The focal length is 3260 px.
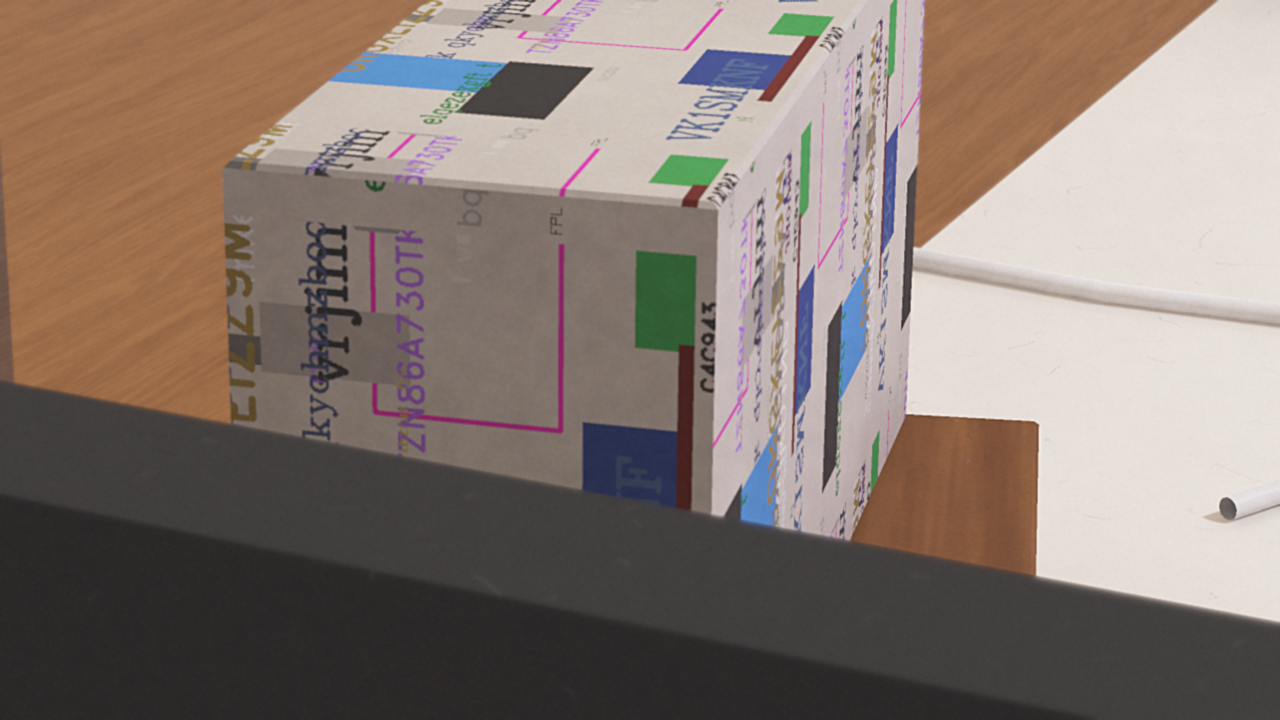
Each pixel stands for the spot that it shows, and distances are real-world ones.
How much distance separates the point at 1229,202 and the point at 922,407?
0.631 ft

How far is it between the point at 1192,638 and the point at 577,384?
0.202 m

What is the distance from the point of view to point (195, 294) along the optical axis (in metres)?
2.847

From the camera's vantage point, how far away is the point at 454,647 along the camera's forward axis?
9.16 inches

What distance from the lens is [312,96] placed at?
0.451m

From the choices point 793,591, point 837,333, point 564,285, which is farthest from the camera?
point 837,333

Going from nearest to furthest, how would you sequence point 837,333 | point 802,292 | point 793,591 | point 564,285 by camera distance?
point 793,591
point 564,285
point 802,292
point 837,333

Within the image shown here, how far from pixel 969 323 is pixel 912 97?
265mm

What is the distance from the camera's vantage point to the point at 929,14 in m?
3.802

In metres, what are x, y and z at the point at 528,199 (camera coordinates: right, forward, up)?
(-0.014, 0.413, 0.020)

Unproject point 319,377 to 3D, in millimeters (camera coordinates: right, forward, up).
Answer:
(-42, 429, -2)

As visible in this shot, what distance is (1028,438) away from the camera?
0.590m

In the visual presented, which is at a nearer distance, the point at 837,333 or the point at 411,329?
the point at 411,329

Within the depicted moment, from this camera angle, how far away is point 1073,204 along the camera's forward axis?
0.922 metres

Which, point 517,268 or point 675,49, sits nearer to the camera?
point 517,268

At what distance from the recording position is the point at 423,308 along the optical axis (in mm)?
422

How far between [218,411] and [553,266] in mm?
2194

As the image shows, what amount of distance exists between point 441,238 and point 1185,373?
0.410 meters

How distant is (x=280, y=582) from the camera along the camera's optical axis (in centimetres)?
23.7

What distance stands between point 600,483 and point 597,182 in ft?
0.131

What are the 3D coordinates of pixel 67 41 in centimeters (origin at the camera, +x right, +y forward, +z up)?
(-63.9, 364.0, 35.6)

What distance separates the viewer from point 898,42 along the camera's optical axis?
54.5 cm
